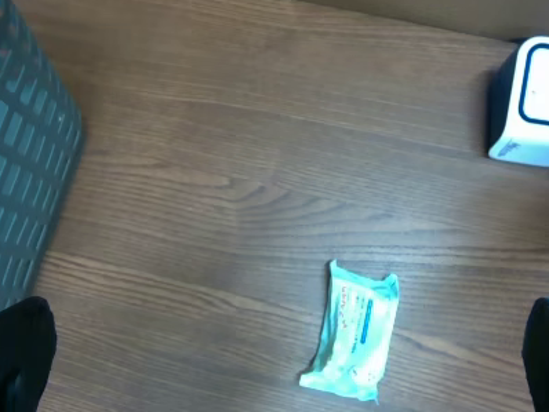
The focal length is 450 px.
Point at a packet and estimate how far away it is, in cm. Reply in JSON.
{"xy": [345, 372], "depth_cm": 42.9}
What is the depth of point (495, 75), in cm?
55.7
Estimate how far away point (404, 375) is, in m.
0.45
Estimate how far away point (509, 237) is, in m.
0.50
